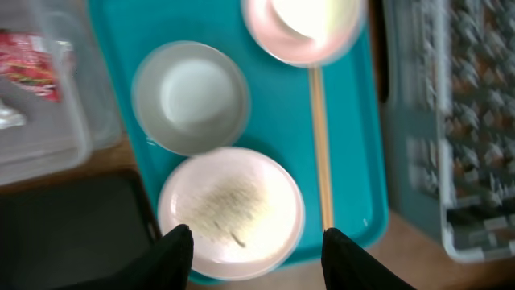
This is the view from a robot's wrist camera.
Question: If a hand at the photo's centre retreats from the teal tray at (x=137, y=24), does it go right or left?
A) left B) right
Answer: B) right

Question: For someone being photographed and looking back at this camera, is the teal tray at (x=137, y=24) on their right or left?
A) right B) left
Answer: A) right

